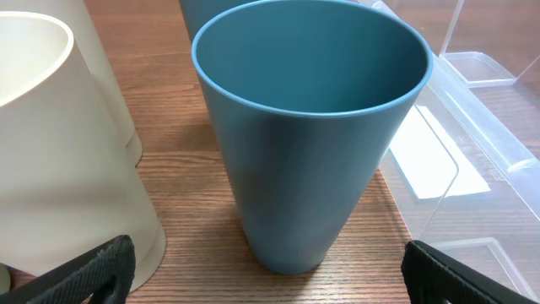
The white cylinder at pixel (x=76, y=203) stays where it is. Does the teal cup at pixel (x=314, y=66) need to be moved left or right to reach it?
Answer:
left
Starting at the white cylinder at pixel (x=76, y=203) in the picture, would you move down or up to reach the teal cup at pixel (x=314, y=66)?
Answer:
up
